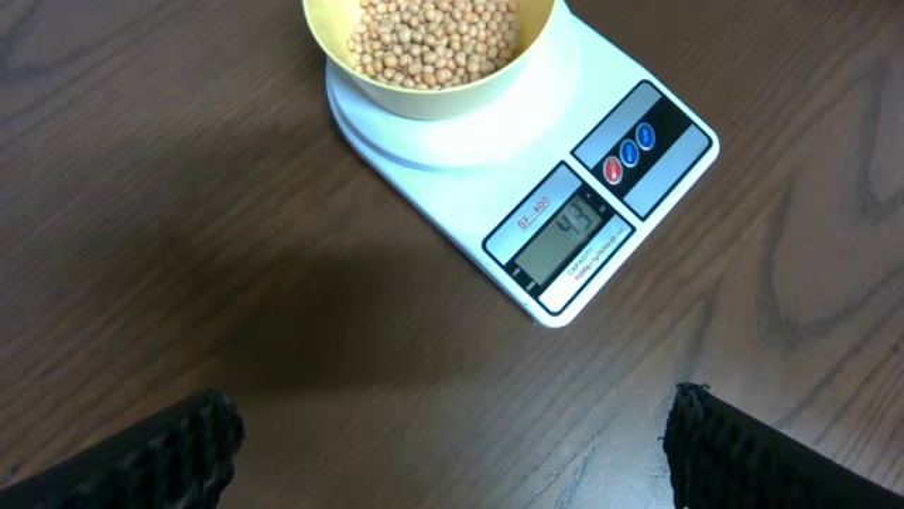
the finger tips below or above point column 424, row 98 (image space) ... below
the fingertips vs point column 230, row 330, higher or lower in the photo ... lower
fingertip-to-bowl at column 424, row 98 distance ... 145 millimeters
